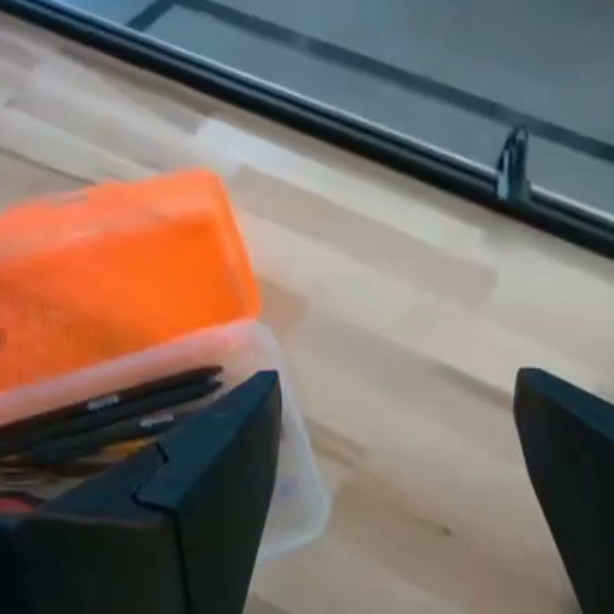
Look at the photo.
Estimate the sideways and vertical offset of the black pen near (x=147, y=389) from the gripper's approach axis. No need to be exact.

Move 14 cm left and 11 cm down.

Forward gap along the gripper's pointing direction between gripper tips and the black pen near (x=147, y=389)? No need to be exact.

Roughly 20 cm ahead of the tips.

